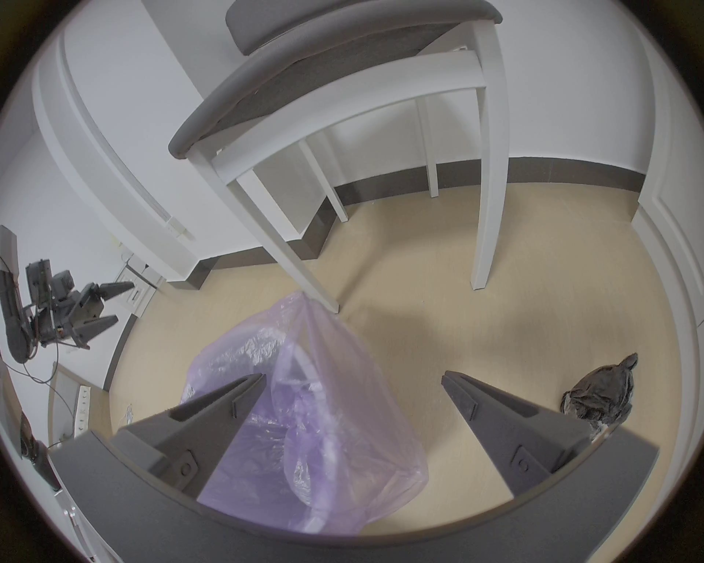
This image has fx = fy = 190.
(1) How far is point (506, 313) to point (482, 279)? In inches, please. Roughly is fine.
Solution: The distance is about 3in.
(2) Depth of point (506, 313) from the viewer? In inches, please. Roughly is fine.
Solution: About 12in.
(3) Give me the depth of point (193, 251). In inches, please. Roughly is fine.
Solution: Somewhere near 33in.
